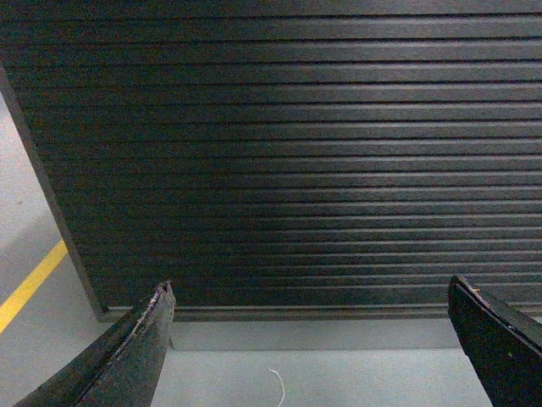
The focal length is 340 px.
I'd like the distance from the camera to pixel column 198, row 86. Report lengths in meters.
0.39 meters
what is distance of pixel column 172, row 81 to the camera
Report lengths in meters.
0.39 meters
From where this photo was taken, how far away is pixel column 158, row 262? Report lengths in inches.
21 inches
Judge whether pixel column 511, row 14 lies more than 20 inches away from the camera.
No
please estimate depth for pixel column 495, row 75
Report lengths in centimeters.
39 centimeters
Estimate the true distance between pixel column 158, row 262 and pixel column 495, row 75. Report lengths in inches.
20 inches
